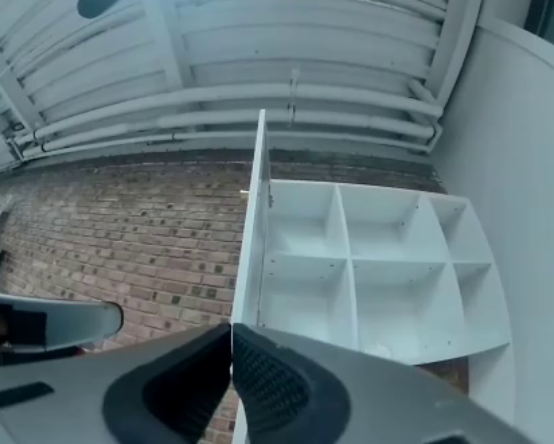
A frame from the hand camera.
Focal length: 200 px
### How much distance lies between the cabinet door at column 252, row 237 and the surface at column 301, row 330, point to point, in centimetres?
approx. 54.0 cm

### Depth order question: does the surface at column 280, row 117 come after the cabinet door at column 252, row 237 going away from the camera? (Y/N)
Y

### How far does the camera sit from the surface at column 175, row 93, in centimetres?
approx. 100.5 cm

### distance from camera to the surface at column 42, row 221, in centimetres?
approx. 92.2 cm

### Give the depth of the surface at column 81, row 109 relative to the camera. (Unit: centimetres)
approx. 123.5 cm

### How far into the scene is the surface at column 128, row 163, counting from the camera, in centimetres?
approx. 127.9 cm

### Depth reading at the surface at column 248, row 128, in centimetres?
approx. 125.8 cm

